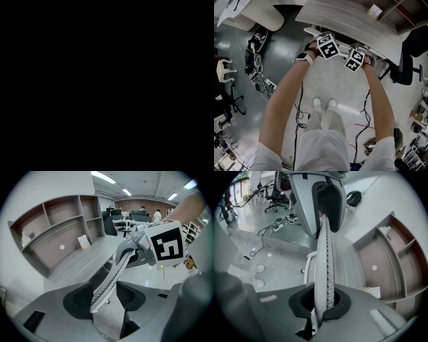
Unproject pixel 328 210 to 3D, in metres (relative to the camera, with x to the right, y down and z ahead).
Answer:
(0.016, -0.102, 0.088)

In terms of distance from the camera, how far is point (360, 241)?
1.577ft

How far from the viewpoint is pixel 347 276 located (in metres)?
0.29

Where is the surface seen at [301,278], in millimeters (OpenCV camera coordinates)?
(-329, 370, 783)

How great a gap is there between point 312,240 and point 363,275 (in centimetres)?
88.4

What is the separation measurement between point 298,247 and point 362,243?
0.89m

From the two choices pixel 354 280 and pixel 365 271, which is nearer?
pixel 354 280

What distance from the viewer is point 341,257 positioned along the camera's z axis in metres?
0.35

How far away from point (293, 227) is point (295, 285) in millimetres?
1044

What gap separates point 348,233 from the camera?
2.709 ft

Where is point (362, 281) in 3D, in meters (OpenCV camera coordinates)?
(0.360, 0.219, 0.344)

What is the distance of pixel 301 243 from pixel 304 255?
0.28 m

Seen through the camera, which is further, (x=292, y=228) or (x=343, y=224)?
(x=343, y=224)

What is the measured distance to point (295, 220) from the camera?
837 mm

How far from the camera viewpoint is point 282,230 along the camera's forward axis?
70.0 centimetres

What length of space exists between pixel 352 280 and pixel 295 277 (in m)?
0.80

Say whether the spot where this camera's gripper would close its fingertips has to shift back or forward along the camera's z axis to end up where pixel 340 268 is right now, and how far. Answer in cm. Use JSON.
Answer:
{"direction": "forward", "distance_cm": 19.3}

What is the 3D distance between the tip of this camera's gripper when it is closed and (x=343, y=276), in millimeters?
234

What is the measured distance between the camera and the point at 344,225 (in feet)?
3.15

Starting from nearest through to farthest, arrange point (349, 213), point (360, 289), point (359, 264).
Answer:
point (360, 289)
point (359, 264)
point (349, 213)

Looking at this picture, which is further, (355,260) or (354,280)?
(355,260)

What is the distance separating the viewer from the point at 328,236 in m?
0.08

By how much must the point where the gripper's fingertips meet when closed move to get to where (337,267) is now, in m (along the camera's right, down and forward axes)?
(0.109, 0.013, 0.186)

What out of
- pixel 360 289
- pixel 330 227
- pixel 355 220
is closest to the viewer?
pixel 330 227

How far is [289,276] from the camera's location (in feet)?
2.34

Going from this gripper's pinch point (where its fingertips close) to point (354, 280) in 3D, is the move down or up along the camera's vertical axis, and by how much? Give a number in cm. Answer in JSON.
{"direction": "down", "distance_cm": 12.3}

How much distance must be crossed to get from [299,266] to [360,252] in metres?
0.97
